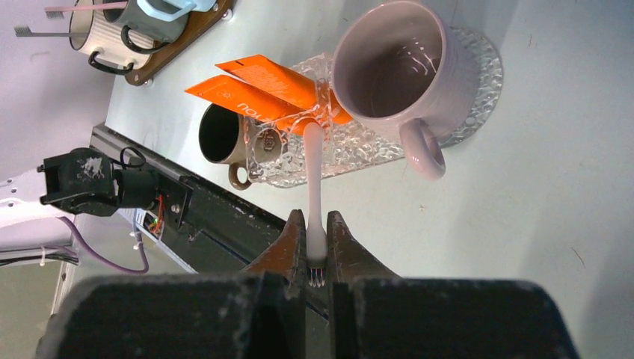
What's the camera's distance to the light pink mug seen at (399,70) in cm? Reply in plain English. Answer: 30.4 centimetres from the camera.
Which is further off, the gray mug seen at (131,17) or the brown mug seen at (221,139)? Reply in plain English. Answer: I think the gray mug.
